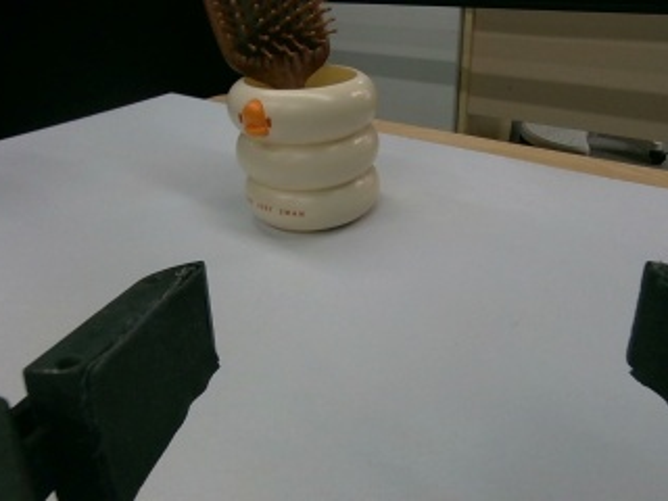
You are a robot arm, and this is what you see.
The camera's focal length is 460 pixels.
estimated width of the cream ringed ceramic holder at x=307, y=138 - 10 cm.
